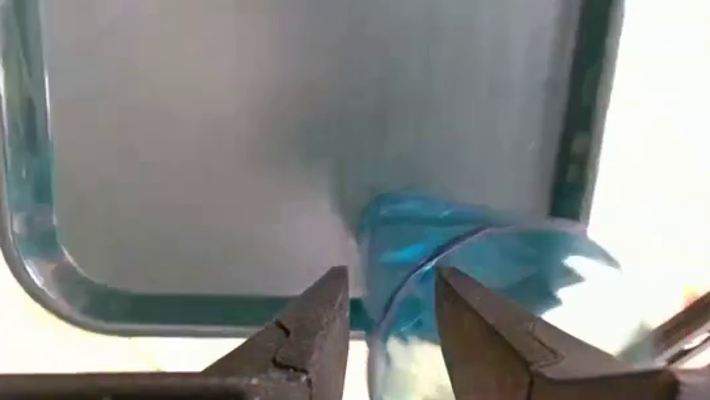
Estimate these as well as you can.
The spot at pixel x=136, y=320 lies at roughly 265mm from the camera.
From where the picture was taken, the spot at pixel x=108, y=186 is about 265mm away.
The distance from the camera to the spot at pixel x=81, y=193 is 264mm.
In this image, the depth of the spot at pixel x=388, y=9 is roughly 262mm.
